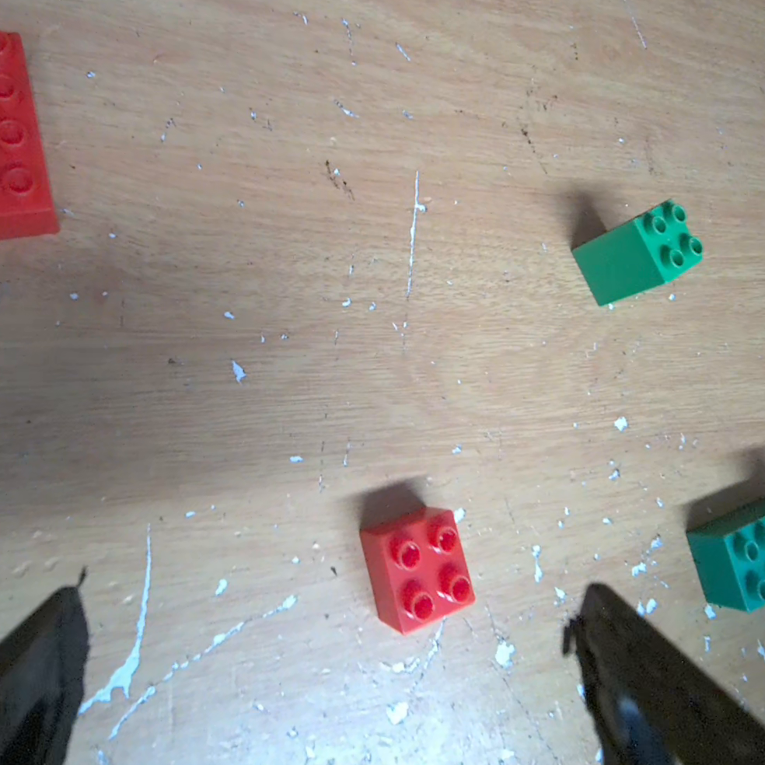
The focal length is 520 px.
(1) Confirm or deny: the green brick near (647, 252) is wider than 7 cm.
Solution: Nope
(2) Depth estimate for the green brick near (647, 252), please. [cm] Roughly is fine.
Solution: 24
